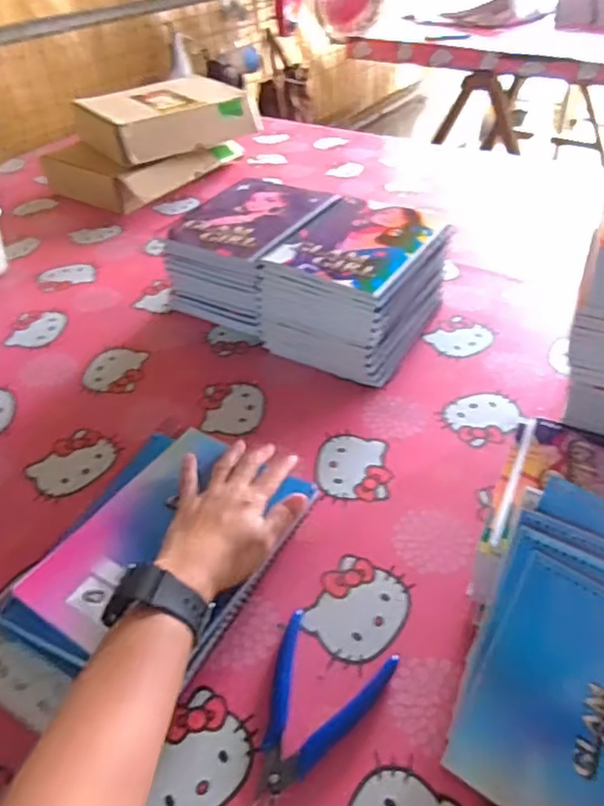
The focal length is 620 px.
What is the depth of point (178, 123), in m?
1.136
